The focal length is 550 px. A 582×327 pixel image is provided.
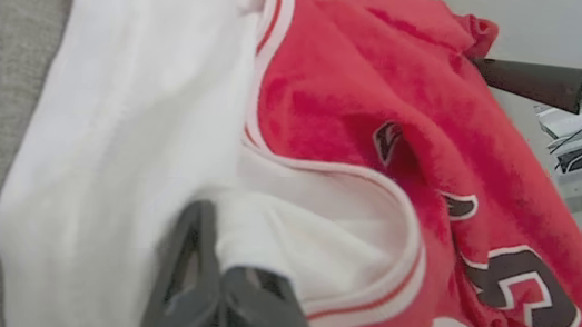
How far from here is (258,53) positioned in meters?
0.148

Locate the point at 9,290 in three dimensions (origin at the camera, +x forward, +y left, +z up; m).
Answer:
(0.097, 0.052, -0.024)

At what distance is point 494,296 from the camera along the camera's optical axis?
258mm

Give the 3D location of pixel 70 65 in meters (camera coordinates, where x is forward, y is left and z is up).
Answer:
(0.115, 0.049, 0.022)

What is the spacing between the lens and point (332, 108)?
0.565 ft

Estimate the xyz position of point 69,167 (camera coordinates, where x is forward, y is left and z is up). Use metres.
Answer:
(0.107, 0.045, -0.001)

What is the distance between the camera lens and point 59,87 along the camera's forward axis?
0.370 ft

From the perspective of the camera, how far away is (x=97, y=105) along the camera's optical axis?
114mm

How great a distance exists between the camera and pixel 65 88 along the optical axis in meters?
0.113

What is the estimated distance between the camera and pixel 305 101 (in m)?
0.167

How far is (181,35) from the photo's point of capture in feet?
0.426

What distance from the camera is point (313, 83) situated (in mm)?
168
